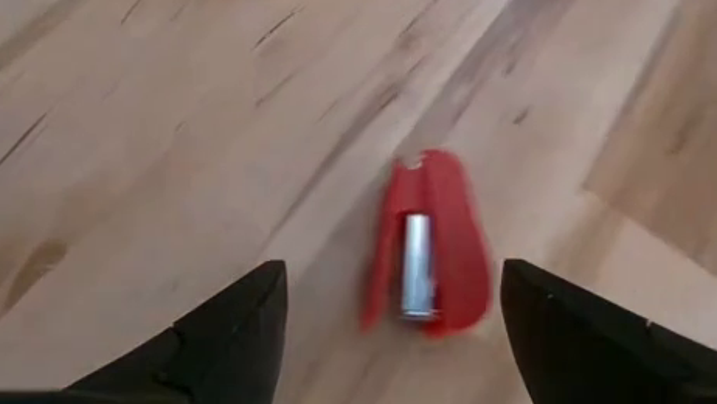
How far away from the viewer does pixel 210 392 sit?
63mm

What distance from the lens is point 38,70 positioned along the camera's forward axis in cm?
12.2

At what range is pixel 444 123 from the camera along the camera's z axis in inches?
5.27

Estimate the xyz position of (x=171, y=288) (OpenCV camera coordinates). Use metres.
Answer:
(-0.041, 0.019, 0.110)

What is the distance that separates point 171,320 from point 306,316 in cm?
2.9

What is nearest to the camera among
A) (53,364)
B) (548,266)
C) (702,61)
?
(53,364)

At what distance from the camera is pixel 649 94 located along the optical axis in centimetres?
14.7

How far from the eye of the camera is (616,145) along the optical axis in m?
0.140

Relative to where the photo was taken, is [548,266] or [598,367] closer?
[598,367]

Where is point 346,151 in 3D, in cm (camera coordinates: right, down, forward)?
(-0.3, -1.3, 12.7)

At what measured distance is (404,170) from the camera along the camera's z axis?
4.39 inches

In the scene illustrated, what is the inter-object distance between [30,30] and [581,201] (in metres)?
0.149

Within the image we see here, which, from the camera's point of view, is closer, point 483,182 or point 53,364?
point 53,364

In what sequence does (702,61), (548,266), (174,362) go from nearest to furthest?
(174,362)
(548,266)
(702,61)

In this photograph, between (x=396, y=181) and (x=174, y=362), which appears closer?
(x=174, y=362)

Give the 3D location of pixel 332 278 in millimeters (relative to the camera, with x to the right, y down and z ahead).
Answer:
(-6, 18, 116)

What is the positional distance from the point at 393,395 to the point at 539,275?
41mm

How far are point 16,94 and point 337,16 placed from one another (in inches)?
3.31

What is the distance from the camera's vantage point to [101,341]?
0.105 metres

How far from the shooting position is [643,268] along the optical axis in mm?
128

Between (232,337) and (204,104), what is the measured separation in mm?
73

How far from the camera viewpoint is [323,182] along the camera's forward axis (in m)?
0.124

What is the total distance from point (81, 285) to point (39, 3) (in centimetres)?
7.6
